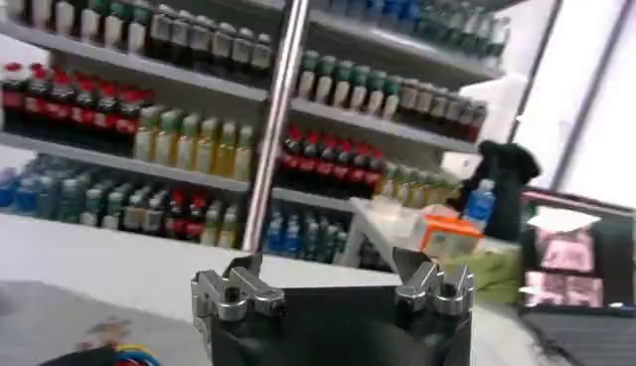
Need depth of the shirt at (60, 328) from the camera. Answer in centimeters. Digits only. 32
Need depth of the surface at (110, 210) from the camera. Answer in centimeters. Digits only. 124
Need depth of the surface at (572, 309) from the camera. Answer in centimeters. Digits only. 64
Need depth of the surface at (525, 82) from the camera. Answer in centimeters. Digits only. 196
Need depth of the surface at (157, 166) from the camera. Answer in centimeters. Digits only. 121
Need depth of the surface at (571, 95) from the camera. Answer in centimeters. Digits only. 219
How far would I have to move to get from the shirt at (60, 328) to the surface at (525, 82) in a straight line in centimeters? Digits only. 234
